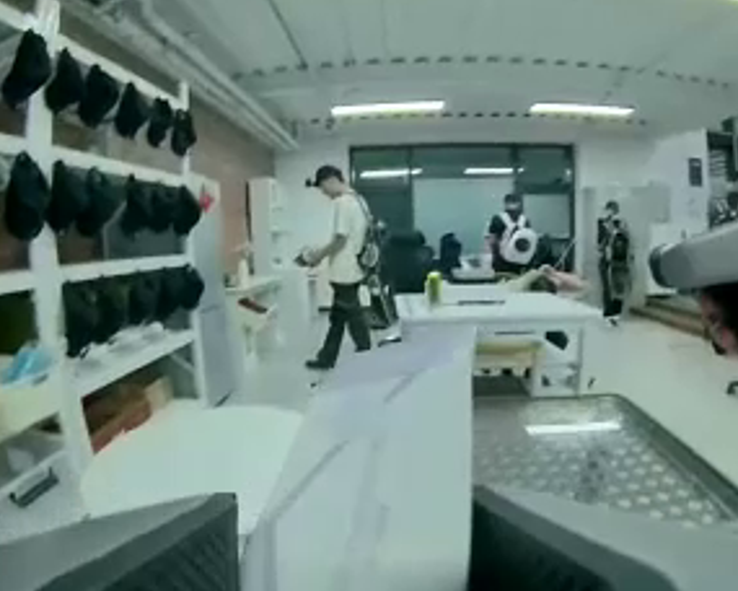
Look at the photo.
Query: Based on this photo, what's the distance between point (211, 185) and point (229, 107)? Measure in metres. Roughly is fine. Tell me briefly.
Result: The direct distance between point (211, 185) and point (229, 107) works out to 1.7 m.
Query: Depth reading at point (179, 408)? Measure in metres. Roughly is fine. Tell me briefly.
Result: Relative to the camera, point (179, 408) sits at a depth of 2.0 m.
Query: Depth estimate for point (306, 392), please. Measure in metres. Roughly is fine. Tell me briefly.
Result: The camera is separated from point (306, 392) by 2.7 m.
Query: Point (211, 185) is how far from the camera? Measure in metres. Roughly is fine. Tell me briefly.
Result: Measured from the camera, point (211, 185) is 2.3 m away.
Query: Compare the depth of point (646, 395) and point (229, 107). Which is farther? Tell me briefly.
Result: Between point (646, 395) and point (229, 107), the more distant from the lens is point (229, 107).
